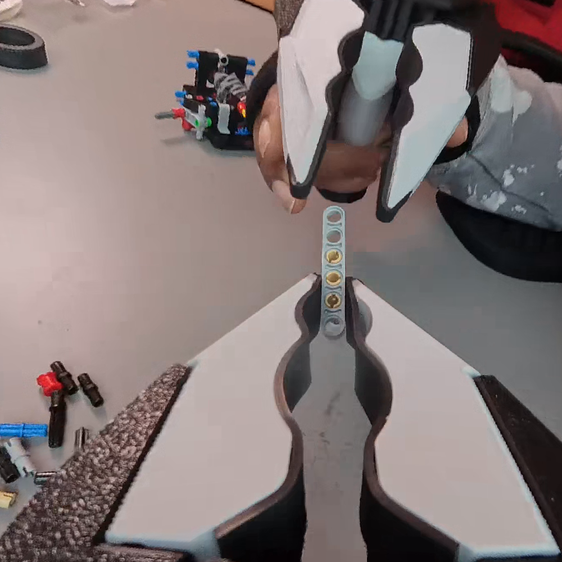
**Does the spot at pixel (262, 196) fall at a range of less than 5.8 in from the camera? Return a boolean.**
False

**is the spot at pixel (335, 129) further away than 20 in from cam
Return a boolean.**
False

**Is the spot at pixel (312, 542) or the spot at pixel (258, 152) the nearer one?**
The spot at pixel (312, 542)

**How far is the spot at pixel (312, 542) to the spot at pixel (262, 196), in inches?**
9.3 in

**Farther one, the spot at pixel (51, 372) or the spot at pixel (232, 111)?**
The spot at pixel (232, 111)

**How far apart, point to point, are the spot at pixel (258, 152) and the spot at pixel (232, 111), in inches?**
6.7 in

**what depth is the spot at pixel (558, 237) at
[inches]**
14.1 in

